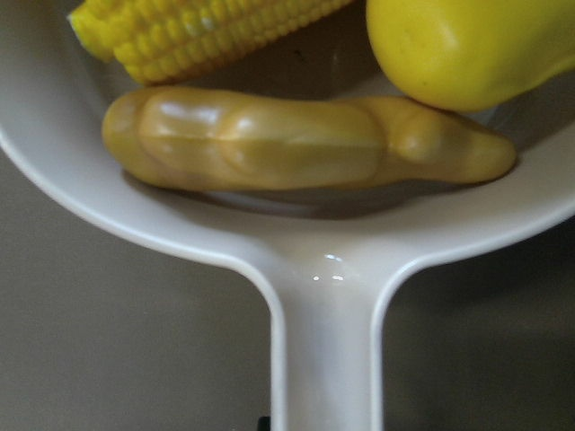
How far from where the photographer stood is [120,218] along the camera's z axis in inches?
4.64

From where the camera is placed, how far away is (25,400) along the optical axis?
0.653ft

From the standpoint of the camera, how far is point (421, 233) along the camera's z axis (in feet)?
0.409

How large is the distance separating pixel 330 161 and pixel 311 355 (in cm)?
5.5

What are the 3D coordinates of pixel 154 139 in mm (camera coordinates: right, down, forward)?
(-39, -23, 123)

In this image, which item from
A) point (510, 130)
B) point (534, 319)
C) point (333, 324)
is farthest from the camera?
point (534, 319)

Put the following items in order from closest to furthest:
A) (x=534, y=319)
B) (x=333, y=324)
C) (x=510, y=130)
(x=333, y=324) < (x=510, y=130) < (x=534, y=319)

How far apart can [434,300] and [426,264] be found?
3.18 inches

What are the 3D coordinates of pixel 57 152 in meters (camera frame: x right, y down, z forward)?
(-0.071, -0.020, 0.128)

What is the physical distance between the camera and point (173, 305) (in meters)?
0.189

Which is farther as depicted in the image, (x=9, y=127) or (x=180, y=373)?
(x=180, y=373)

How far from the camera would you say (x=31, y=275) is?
0.622 feet

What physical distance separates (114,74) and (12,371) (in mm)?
147

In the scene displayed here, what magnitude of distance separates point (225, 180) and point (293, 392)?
63 mm

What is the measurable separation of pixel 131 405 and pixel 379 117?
172 mm

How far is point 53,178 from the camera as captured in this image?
0.389ft

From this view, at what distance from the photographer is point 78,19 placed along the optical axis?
12.8cm

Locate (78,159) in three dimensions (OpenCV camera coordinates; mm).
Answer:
(-67, -19, 133)

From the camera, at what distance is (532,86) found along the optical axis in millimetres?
126

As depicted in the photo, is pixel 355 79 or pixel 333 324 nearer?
pixel 333 324

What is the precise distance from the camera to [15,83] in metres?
0.133

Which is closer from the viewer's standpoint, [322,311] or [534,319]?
[322,311]

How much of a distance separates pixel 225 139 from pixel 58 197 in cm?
4.9
